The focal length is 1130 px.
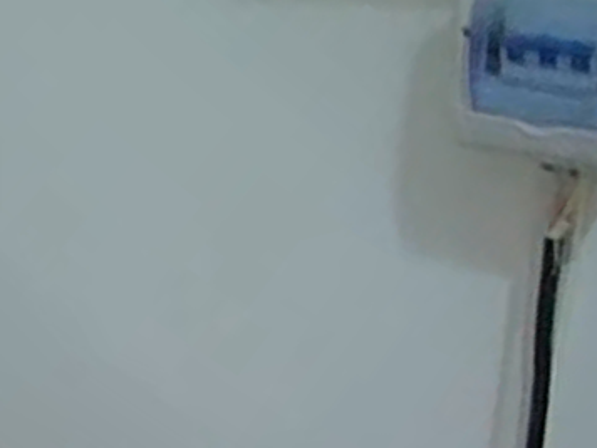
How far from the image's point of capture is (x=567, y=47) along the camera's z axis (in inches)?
23.92

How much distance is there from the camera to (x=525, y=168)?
671 millimetres

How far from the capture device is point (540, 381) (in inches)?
30.41

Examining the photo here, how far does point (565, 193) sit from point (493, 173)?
0.04 m

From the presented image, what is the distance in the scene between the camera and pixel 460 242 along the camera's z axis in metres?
0.75

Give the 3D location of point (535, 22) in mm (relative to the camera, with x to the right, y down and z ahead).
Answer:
(125, -106, 610)

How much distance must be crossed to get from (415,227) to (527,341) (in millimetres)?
107

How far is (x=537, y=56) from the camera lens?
61.6cm

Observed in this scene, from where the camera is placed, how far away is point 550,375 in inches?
30.28

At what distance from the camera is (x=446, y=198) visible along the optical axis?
28.48 inches

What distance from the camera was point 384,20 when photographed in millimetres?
786

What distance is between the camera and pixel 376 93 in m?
0.85

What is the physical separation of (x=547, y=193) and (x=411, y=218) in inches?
4.10

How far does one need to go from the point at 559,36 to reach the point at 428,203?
0.16 metres

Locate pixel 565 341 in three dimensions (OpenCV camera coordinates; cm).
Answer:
(17.8, 7.8, 75.3)

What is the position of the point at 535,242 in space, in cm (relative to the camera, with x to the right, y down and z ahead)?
(14.9, 1.2, 71.5)
